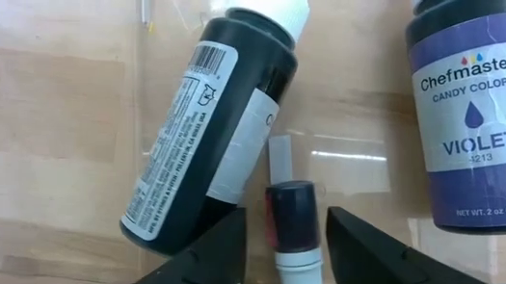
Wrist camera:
**If the gripper swept sideways toward the violet bottle at pixel (482,115), which of its sides, right or left, would the gripper reach last, as seen from the camera?**
Right

**If a tape measure were stretched from the violet bottle at pixel (482,115) to the black bottle at pixel (213,135), which way would it unroll in the image, right or left?**
Left

**Suppose the small dark bottle at pixel (292,231) and the black bottle at pixel (213,135) swapped spots. In the image, which side of the black bottle at pixel (213,135) would the small dark bottle at pixel (292,231) then be on: left or right?**
Left

